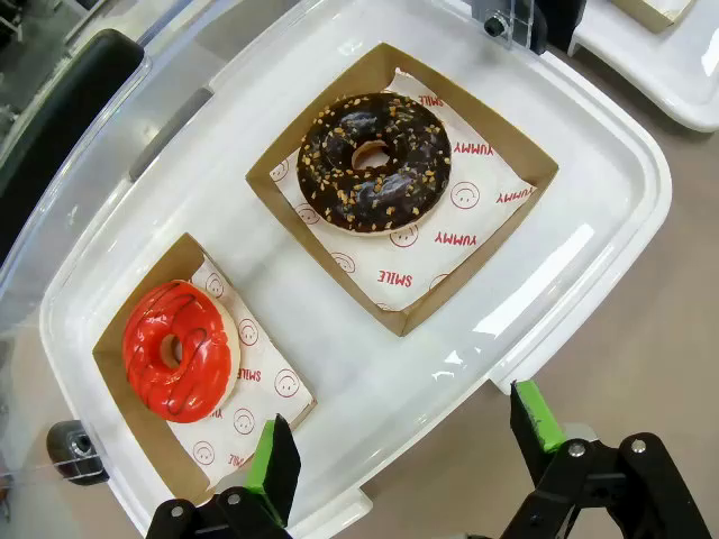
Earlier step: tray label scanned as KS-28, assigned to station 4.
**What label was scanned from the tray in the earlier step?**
KS-28

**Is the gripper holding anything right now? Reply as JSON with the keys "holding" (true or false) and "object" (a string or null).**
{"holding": false, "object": null}

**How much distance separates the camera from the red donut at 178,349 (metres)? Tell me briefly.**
The distance between the lens and the red donut at 178,349 is 0.257m.

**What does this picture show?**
Two donuts, one with dark chocolate icing and golden sprinkles and one with red icing, sit in paper-lined cardboard trays on a white plastic surface, with black and green gripper fingers at the bottom edge.

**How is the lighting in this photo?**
Bright, with some glare on the white plastic

